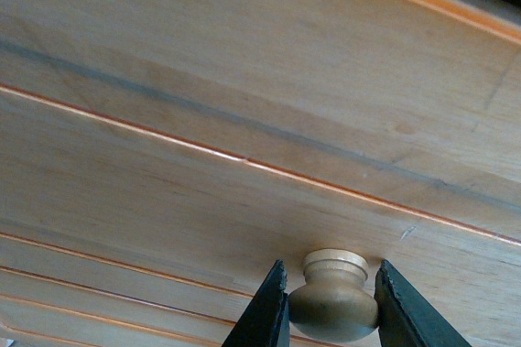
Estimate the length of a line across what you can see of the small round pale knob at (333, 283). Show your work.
Real size ≈ 2.3 cm
Edges: (333, 249), (333, 341)
Size in the image = 341 − 249 = 92 px
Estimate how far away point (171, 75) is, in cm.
5.9
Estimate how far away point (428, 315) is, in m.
0.075
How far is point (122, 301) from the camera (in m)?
0.150
